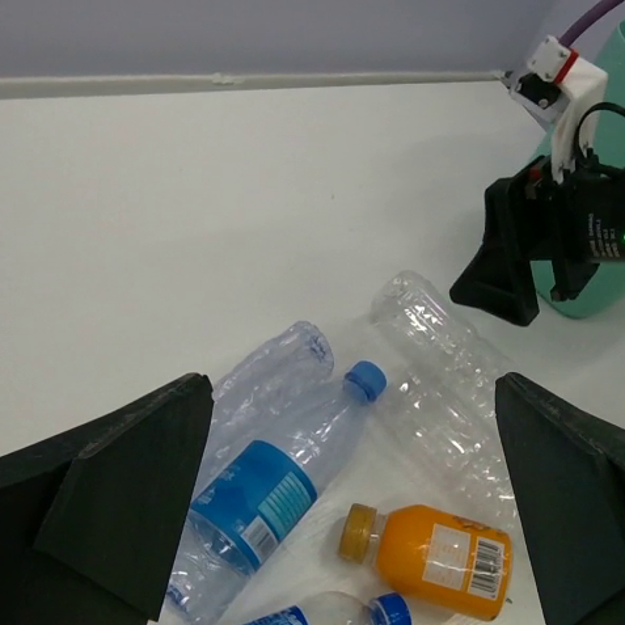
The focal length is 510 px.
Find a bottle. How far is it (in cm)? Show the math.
Location: (438, 557)
Edges: (344, 528), (508, 580)
Size in the image = √((508 − 344)² + (580 − 528)²) = 172 px
Physical size ≈ 11.6 cm
Depth = focal length × physical size / size in the image = 510 × 11.6 / 172 = 34.4 cm
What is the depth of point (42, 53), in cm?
53.2
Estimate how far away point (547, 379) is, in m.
0.54
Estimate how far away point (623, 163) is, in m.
0.45
